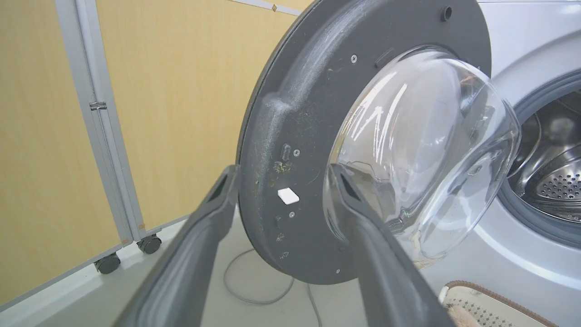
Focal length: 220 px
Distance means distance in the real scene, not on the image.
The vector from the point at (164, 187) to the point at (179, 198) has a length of 68 mm.
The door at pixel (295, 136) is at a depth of 207 mm.
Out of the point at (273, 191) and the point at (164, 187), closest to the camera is the point at (273, 191).
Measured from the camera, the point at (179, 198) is 732 mm away.
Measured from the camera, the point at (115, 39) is 482 mm away.
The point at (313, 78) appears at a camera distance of 198 mm.
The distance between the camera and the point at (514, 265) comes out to 457 mm.
